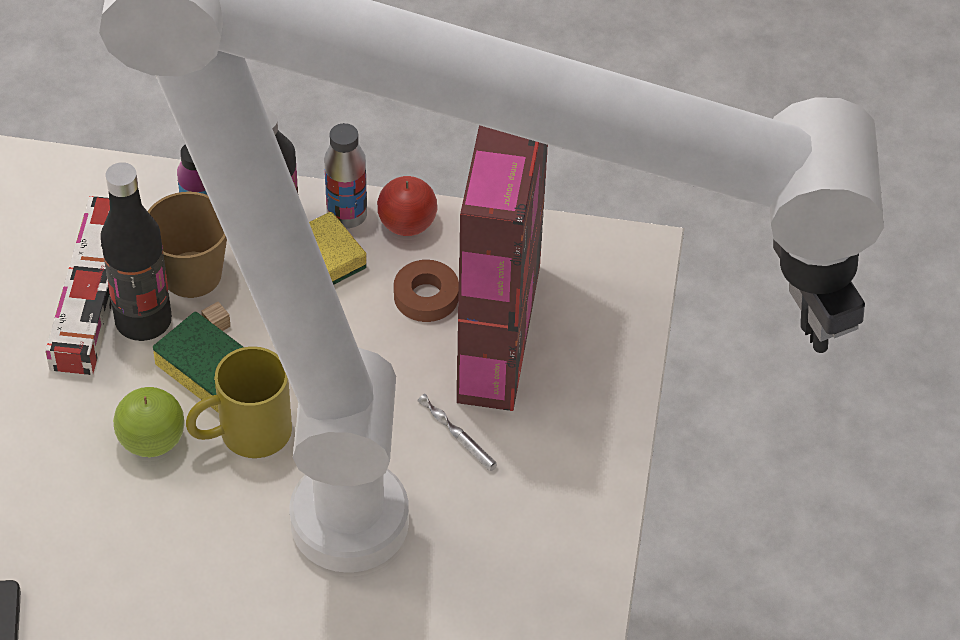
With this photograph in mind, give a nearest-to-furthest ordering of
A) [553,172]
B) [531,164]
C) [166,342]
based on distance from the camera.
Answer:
[531,164], [166,342], [553,172]

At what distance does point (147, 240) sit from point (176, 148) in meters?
1.261

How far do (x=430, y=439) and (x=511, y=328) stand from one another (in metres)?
0.164

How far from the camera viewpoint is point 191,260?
7.963 feet

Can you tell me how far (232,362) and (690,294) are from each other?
48.25 inches

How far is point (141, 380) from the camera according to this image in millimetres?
2429

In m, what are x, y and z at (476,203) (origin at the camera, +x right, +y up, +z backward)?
(-0.003, 0.108, -2.186)

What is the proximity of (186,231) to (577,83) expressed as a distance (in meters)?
0.815

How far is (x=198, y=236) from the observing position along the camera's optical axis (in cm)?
251.4

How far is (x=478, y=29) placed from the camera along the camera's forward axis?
3.756 meters

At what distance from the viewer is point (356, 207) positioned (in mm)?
2535

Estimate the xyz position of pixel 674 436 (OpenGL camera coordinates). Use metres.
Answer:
(0.271, -0.162, -3.285)

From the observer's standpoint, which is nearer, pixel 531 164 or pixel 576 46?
pixel 531 164

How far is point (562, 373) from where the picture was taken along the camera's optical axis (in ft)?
8.023

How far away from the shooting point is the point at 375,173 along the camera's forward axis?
11.705 ft

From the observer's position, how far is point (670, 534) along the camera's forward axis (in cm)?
318.7

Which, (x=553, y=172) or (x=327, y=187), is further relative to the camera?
(x=553, y=172)
